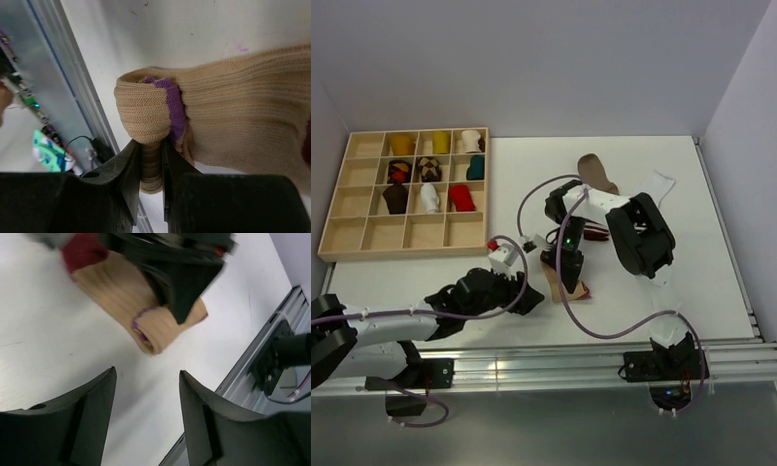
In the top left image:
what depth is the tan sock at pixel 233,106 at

About 9.8 centimetres.

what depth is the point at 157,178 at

About 13.4 centimetres.

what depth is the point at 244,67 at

About 8.7 centimetres.

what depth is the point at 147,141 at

About 12.4 centimetres.

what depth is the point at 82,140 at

About 45.4 centimetres.

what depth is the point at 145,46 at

About 13.6 centimetres.

